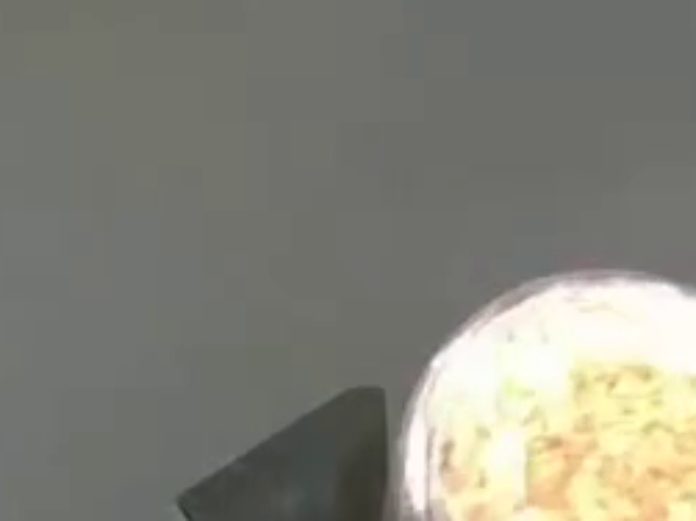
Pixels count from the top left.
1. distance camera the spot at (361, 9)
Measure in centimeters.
15.4 centimeters
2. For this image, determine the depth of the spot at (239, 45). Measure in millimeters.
158 millimeters
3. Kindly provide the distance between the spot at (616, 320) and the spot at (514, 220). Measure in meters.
0.054 meters
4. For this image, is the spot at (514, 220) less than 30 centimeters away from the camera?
yes
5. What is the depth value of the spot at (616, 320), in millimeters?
84 millimeters
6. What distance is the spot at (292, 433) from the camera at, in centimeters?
9.2 centimeters
